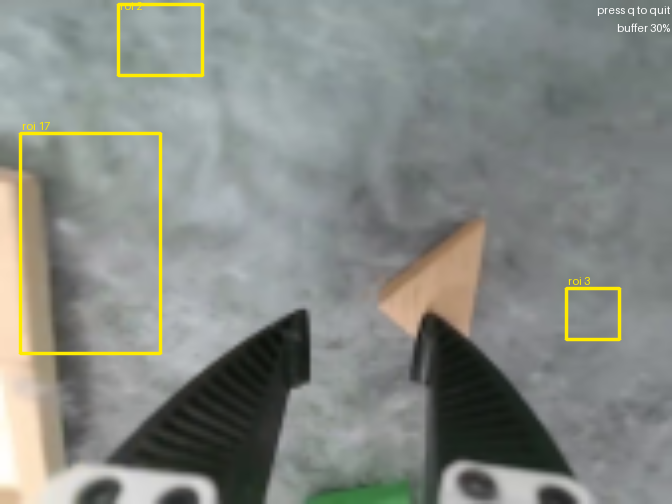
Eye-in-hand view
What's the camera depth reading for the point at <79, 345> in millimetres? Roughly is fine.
140 millimetres, roughly.
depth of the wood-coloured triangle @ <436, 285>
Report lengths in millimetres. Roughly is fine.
I'd say 120 millimetres.
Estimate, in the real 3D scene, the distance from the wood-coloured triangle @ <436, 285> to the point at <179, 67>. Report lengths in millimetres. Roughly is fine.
Approximately 78 millimetres.
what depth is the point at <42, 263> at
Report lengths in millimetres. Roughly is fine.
It's 125 millimetres away.
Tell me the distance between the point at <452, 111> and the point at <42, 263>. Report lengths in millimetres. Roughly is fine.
Roughly 109 millimetres in a straight line.
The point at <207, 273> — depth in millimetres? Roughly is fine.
I'd estimate 127 millimetres.
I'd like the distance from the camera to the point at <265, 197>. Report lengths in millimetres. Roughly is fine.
116 millimetres, roughly.
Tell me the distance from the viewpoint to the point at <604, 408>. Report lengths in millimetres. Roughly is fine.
It's about 139 millimetres away.
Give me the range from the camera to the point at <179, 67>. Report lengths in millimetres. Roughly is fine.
That's 103 millimetres.
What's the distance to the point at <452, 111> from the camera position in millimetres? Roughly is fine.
About 105 millimetres.
